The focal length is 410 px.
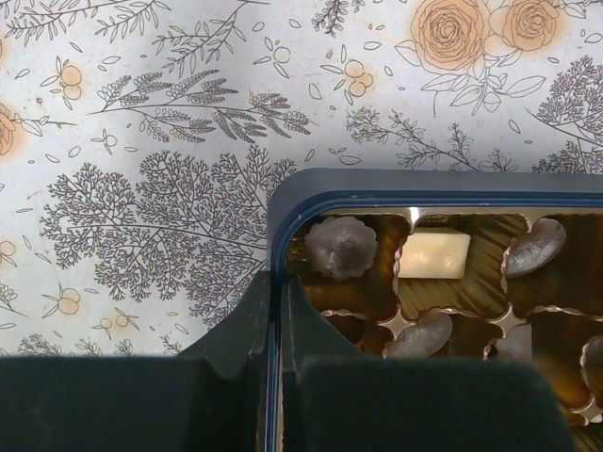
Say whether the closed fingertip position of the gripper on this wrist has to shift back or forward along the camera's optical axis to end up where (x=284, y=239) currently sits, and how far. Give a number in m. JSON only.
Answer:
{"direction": "back", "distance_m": 0.019}

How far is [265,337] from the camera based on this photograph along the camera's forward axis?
0.283ft

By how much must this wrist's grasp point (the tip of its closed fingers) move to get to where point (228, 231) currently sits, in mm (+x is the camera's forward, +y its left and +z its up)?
(64, 30, 18)

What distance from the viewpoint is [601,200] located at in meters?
0.154

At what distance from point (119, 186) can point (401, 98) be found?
15.2 cm

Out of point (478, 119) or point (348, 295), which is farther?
point (478, 119)

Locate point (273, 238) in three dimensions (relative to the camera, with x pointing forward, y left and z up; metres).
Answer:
(0.133, 0.009, -0.004)

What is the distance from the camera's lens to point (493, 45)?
208 millimetres

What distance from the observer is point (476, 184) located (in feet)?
0.528

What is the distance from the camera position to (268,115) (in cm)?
20.5

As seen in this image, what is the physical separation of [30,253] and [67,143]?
0.063 metres

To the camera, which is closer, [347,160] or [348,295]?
[348,295]

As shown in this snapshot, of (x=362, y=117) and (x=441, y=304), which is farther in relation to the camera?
(x=362, y=117)

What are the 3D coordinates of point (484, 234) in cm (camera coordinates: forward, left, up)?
(18.2, -8.1, -0.4)

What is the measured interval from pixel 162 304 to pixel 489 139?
0.194 metres

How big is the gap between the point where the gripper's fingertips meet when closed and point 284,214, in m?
0.028

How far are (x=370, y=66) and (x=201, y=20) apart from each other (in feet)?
0.285

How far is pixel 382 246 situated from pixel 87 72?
16.7cm

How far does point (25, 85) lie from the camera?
19.6 centimetres

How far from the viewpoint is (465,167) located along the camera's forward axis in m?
0.216

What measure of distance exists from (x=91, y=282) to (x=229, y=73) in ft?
0.432

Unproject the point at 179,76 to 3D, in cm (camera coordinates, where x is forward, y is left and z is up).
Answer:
(20.0, 6.1, 7.5)

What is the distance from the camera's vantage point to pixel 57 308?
0.213m

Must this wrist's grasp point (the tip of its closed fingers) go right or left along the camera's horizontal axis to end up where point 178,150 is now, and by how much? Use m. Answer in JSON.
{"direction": "left", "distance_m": 0.054}

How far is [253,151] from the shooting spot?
0.208 meters
